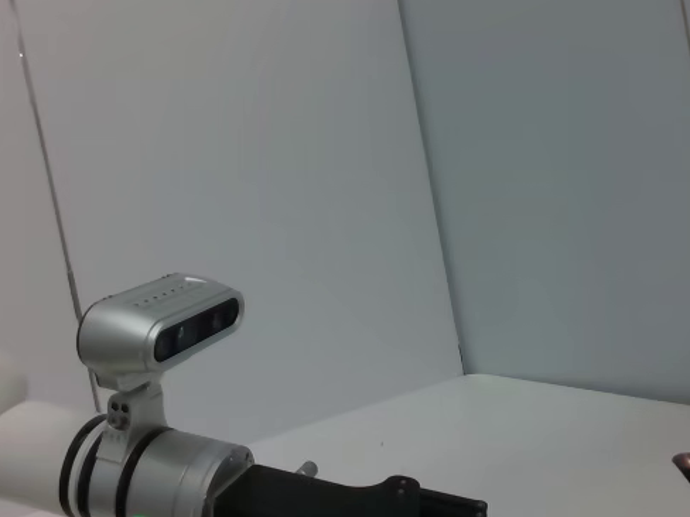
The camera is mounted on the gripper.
Q: The point at [44, 456] nearer to the lens than the point at [217, 278]? Yes or no?
A: yes
Q: How much further from the lens than the point at [569, 424] is the point at [513, 206]?
A: Roughly 13.9cm farther from the camera.
Q: depth of the point at [682, 298]
A: Somewhere near 70.2cm.
Q: The point at [4, 92] is how far from the camera?
A: Its depth is about 77.1cm.
Q: Give me the range from the camera to the point at [266, 62].
A: 88.5cm.
Q: How much is the distance from the point at [569, 424] to the point at [4, 92]?
A: Approximately 56.7cm.
